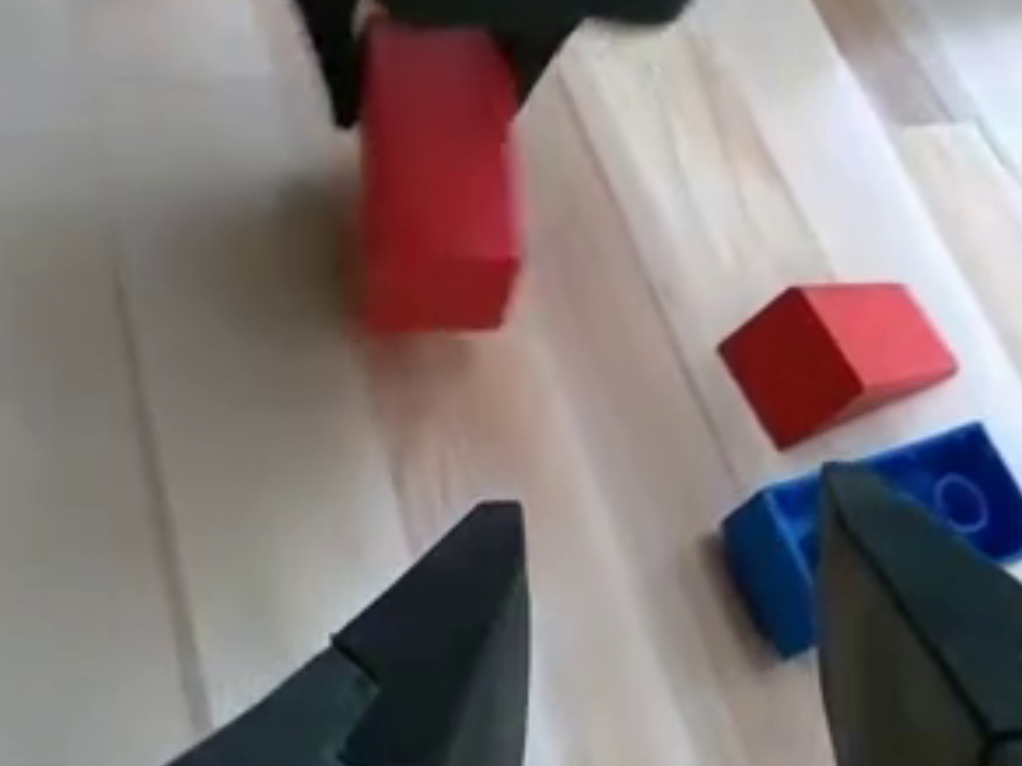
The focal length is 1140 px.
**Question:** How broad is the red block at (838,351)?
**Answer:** 30 millimetres

